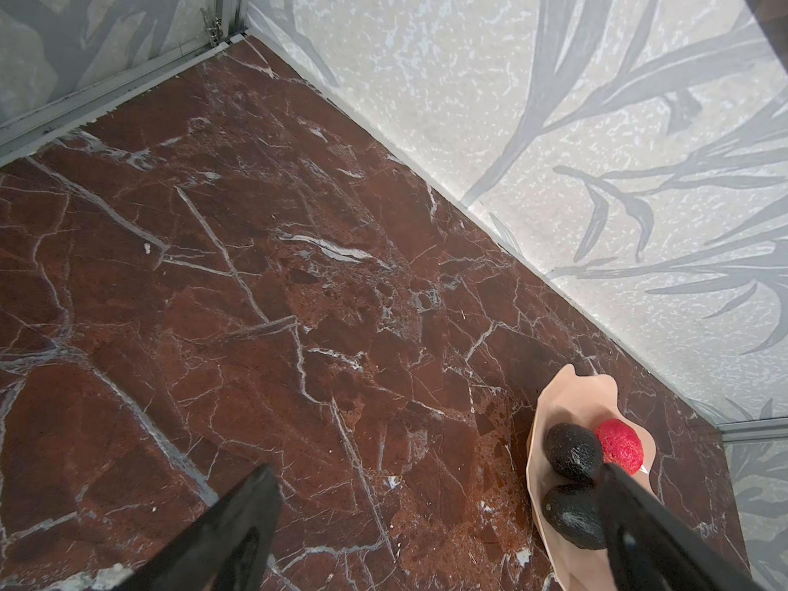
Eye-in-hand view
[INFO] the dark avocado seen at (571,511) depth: 35.4 centimetres.
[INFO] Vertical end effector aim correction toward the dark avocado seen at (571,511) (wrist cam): Down.
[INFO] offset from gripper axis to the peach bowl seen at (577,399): Right: 19.2 centimetres and down: 23.4 centimetres.
